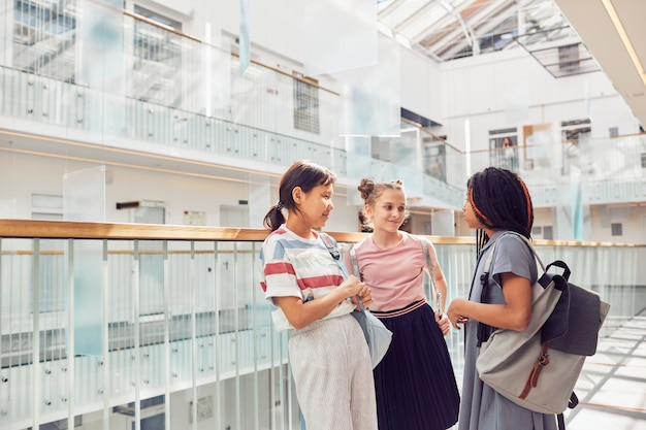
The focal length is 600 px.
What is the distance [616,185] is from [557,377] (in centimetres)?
1636

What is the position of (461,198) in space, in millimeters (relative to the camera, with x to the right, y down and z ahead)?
(3771, -449, 16328)

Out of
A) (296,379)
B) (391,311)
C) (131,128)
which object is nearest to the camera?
(296,379)

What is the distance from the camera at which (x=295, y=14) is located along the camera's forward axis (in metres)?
12.8

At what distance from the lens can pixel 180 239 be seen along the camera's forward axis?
6.02ft

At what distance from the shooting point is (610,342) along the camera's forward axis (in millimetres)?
6781

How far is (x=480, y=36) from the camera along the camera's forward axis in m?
20.2

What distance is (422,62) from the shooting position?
19.5m

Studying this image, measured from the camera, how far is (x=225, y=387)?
109 inches

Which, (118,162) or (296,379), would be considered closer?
(296,379)

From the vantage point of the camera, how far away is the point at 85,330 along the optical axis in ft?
5.63

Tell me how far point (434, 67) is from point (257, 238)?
19.5m

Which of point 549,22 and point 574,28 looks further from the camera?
point 549,22

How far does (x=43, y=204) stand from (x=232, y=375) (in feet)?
23.9

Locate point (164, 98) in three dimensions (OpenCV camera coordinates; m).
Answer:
(-2.60, -1.92, 9.88)

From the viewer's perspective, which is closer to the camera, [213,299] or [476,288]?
[476,288]

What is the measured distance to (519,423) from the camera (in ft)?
5.57

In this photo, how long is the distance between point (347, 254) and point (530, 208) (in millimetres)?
766

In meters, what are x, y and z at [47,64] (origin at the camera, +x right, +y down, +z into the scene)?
(-3.68, -2.02, 8.05)

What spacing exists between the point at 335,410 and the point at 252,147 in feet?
32.8

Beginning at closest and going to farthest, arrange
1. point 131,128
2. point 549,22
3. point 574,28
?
point 574,28
point 131,128
point 549,22

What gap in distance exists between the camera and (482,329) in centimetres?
177

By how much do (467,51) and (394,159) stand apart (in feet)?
28.7
